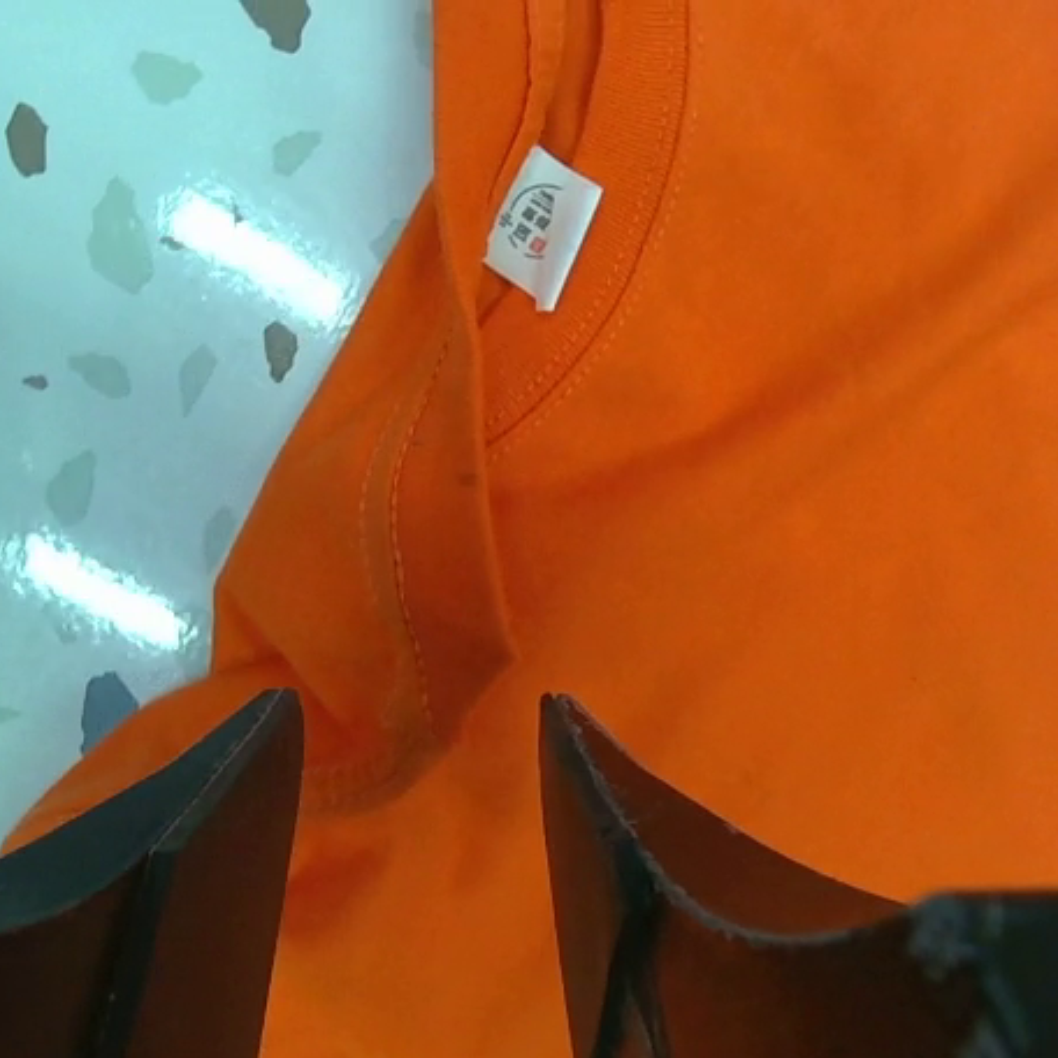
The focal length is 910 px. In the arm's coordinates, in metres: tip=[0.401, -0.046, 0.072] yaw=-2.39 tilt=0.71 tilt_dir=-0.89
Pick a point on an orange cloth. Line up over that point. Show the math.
Orange cloth: at (827, 488)
Spot straight below the gripper: (413, 658)
Offset right in the image ~ 0.095 m
Offset up in the image ~ 0.034 m
Image right, in the arm's axes = (cos(yaw), sin(yaw)) = (cos(-2.39), sin(-2.39)) = (-0.731, -0.683)
Image up, in the arm's axes = (-sin(yaw), cos(yaw)) = (0.683, -0.731)
Move = offset right * image right + offset up * image up = 0.095 * (-0.731, -0.683) + 0.034 * (0.683, -0.731) = (-0.046, -0.090) m
Goal = tip + move = (0.401, -0.046) + (-0.046, -0.090) = (0.355, -0.136) m
Length of the move = sqrt((-0.046)**2 + (-0.090)**2) = 0.101 m
Lined up before moving (within 0.02 m)? 0.101 >= 0.02, so no
